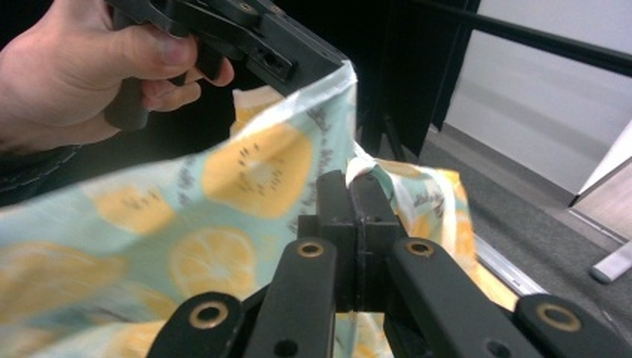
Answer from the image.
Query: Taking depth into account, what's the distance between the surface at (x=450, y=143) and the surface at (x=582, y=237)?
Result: Just about 0.77 m.
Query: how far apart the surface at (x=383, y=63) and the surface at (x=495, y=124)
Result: 0.71 m or so.
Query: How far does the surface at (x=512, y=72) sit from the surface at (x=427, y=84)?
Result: Approximately 0.49 m.
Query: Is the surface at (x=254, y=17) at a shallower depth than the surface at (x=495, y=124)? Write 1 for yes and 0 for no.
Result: 1
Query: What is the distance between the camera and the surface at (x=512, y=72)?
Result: Roughly 1.50 m from the viewpoint.
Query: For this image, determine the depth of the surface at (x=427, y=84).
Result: Estimated at 1.35 m.
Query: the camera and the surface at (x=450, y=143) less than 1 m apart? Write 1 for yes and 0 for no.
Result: 0
